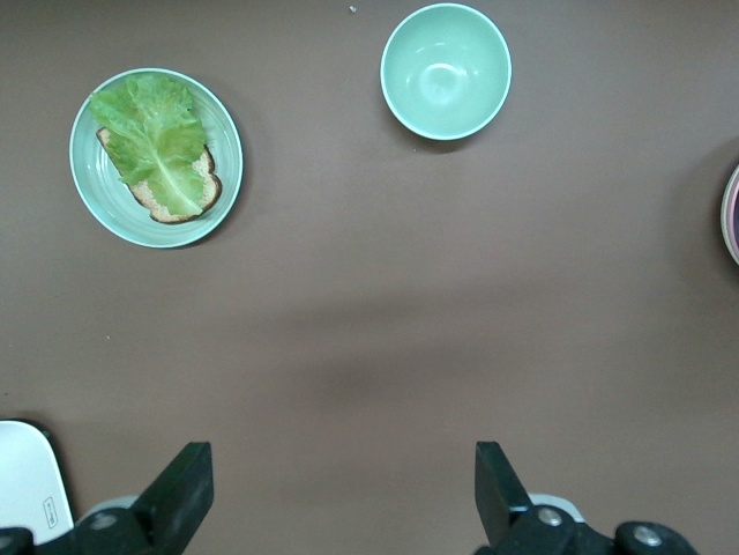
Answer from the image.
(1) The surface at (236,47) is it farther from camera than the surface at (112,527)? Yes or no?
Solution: Yes
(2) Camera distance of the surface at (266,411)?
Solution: 57.2 cm
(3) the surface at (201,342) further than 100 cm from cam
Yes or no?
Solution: No
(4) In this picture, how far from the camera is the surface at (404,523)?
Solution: 59.0 cm
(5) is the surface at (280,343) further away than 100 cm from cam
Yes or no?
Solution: No
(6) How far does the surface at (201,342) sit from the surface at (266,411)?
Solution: 11.9 cm
